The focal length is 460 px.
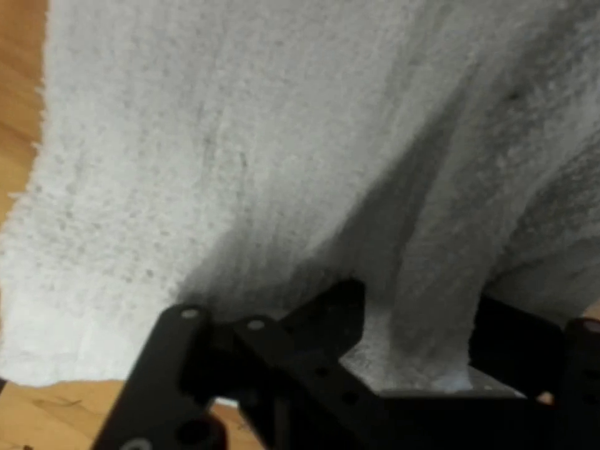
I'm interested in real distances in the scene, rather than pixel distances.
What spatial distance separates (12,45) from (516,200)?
5.43 inches

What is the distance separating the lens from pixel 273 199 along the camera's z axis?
0.414ft

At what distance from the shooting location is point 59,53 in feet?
0.374

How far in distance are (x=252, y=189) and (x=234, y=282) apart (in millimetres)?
31

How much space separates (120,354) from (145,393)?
6.8cm

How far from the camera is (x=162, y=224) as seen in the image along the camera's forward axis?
132 millimetres

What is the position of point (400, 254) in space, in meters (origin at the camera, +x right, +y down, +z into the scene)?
(0.029, 0.009, 0.132)

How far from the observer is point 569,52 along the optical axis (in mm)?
99

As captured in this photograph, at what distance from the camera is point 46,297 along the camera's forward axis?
14.5 cm

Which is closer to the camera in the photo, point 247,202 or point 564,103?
point 564,103

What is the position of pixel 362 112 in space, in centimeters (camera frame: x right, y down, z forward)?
(1.6, -2.8, 11.5)

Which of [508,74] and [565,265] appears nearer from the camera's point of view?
[508,74]

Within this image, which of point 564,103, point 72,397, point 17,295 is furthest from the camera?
point 72,397

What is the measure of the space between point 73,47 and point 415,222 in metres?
0.098

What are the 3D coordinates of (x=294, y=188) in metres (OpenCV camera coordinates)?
(-0.001, -0.010, 0.124)

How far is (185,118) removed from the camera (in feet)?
0.387

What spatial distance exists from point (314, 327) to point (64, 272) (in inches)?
3.12

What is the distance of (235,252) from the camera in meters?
0.134

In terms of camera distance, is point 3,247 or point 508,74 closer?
point 508,74

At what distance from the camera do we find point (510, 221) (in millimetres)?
119

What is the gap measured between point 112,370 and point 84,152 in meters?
0.077

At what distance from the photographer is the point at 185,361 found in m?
0.103

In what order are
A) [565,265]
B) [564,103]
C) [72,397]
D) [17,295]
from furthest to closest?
[72,397] → [17,295] → [565,265] → [564,103]
